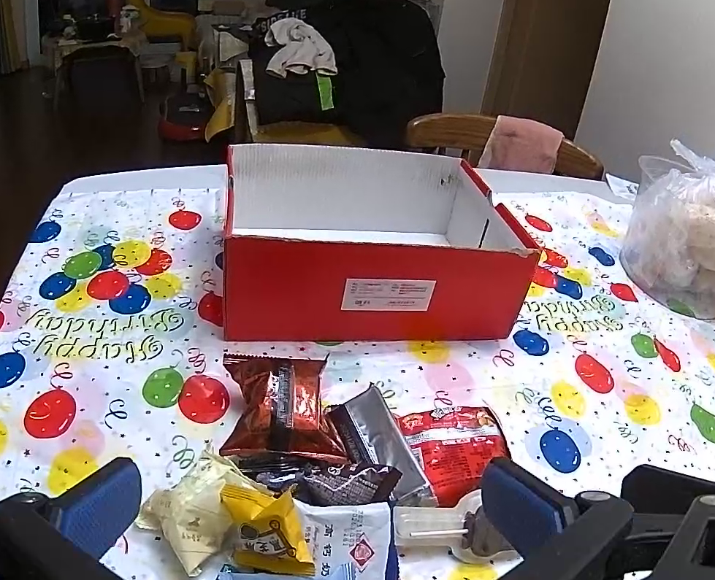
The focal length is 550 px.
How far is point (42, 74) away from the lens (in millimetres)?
3791

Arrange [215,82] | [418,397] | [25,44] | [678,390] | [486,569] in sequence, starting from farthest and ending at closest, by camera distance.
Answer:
[25,44] → [215,82] → [678,390] → [418,397] → [486,569]

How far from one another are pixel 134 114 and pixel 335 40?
5.281 ft

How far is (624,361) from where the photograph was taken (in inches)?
21.21

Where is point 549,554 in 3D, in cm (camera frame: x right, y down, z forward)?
(3.1, 4.1, 7.5)

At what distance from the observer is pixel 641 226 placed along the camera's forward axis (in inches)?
26.75

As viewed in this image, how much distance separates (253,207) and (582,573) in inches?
23.45

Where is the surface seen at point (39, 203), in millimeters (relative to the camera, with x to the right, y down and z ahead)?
(-1365, -402, 2062)

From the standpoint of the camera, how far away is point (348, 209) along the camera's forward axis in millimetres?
654

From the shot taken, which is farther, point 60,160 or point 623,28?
point 60,160

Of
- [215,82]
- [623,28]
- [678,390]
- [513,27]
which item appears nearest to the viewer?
[678,390]

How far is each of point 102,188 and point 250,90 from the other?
1478 millimetres

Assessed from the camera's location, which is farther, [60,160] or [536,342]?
[60,160]

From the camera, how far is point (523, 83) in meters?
2.51

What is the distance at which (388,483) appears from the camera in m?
0.33

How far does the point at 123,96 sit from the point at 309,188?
10.907 feet

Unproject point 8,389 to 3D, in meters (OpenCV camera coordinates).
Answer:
(-0.291, 0.079, 0.385)

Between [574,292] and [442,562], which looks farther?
[574,292]

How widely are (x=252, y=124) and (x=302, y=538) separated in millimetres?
2040

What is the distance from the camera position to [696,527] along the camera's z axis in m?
0.08

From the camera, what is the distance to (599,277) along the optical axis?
680 mm

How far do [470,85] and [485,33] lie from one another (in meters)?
0.27

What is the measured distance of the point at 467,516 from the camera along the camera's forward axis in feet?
1.10
